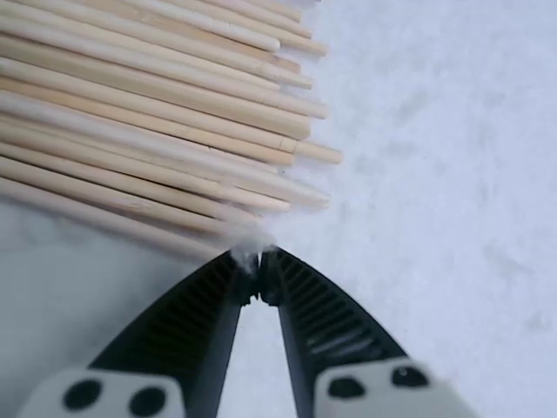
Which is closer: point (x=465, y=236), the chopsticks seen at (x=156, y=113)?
chopsticks seen at (x=156, y=113)
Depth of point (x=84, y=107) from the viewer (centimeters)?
14.1
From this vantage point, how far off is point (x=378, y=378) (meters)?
0.079
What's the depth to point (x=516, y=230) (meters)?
0.174
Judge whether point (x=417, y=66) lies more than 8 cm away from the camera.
yes
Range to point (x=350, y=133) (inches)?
6.5
